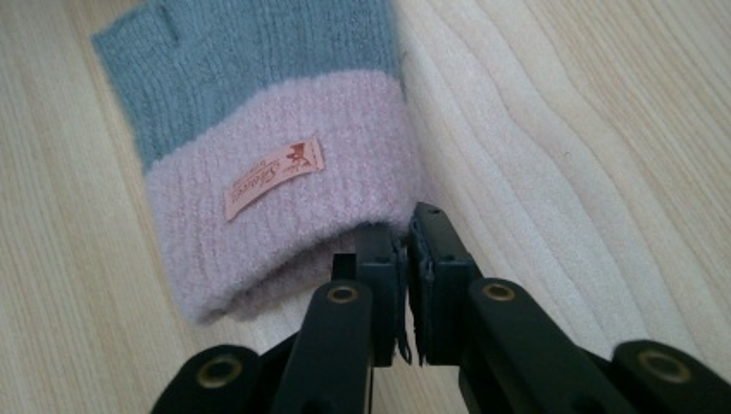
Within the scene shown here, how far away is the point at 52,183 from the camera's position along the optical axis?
0.15 metres

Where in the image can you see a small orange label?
(274, 178)

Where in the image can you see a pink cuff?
(285, 214)

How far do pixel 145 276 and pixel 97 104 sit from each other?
0.07 m

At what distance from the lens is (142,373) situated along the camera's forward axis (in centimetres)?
13.2

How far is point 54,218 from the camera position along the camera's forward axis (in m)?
0.14

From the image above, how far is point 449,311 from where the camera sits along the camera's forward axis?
0.238 ft

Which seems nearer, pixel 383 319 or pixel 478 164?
pixel 383 319

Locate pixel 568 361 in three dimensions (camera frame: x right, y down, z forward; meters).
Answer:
(0.028, 0.021, 0.051)

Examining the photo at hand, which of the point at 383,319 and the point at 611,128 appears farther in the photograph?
the point at 611,128

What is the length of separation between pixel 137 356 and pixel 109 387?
1.4cm

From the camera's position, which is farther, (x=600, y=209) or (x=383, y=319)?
(x=600, y=209)

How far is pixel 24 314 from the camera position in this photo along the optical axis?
13.8cm

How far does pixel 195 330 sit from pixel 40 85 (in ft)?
0.40

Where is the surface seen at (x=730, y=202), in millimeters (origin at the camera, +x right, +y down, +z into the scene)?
(129, -1, 132)

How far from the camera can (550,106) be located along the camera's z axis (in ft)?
0.46

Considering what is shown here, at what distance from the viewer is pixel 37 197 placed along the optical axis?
145mm

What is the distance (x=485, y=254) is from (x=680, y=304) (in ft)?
0.22

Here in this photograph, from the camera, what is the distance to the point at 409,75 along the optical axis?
0.476 feet
